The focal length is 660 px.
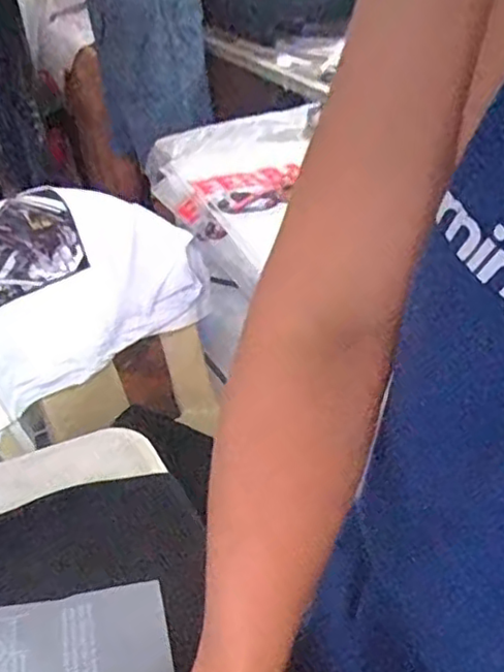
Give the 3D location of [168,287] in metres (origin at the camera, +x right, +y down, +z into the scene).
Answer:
(-0.141, -0.067, 1.124)

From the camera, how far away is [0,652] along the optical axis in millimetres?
469

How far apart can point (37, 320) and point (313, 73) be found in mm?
1222

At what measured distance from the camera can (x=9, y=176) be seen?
2744mm

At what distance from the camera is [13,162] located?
9.018 ft

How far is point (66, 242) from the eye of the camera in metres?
1.05

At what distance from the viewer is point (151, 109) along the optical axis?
222.3 centimetres

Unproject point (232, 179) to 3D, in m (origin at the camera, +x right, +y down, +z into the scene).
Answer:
(-0.040, -0.257, 1.263)

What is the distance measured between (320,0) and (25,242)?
1.46 metres

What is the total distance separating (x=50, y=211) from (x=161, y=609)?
0.70 metres

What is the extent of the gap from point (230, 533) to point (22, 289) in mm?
759

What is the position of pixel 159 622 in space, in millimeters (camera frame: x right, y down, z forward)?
(-76, 235, 497)

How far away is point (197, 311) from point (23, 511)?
0.64 m

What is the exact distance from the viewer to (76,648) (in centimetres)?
47.4

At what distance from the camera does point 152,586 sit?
527mm

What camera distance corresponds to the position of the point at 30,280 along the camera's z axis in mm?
1006

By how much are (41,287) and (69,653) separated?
0.66 meters

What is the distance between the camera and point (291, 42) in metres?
2.08
